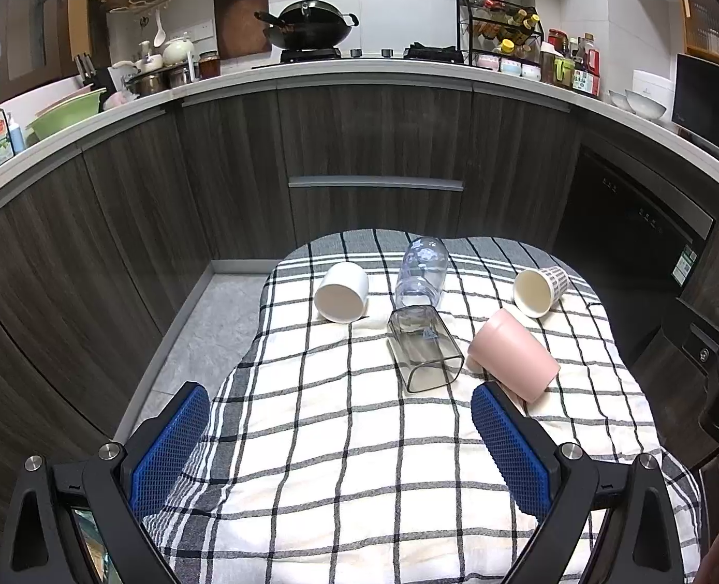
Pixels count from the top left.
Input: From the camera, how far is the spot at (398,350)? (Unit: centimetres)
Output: ~39.4 centimetres
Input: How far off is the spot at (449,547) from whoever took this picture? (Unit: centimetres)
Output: ~21.5 centimetres
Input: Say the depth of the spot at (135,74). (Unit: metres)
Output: ~0.968 metres
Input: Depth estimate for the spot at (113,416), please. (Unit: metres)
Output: ~0.630 metres
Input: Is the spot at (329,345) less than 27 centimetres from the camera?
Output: no
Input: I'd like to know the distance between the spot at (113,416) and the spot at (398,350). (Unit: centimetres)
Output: ~80.7 centimetres
